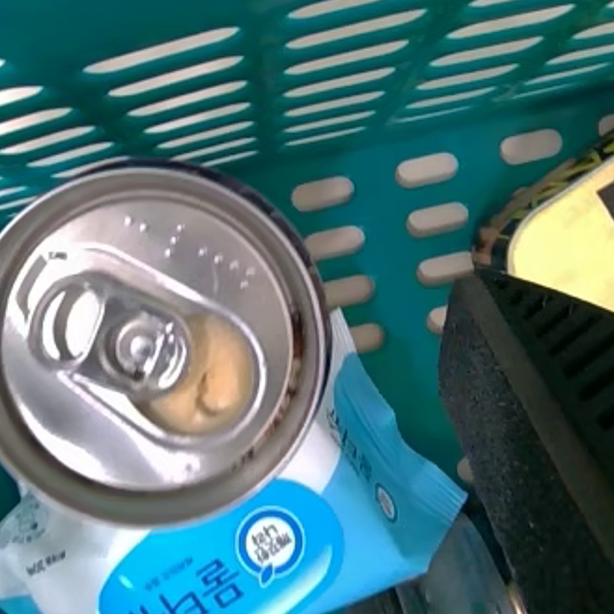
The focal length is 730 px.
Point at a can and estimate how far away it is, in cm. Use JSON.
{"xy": [144, 336], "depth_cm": 10.8}
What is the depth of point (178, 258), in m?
0.109
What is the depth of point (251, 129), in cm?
18.9
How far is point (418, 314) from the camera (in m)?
0.257
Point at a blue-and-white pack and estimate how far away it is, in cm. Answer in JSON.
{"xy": [140, 609], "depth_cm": 21.0}
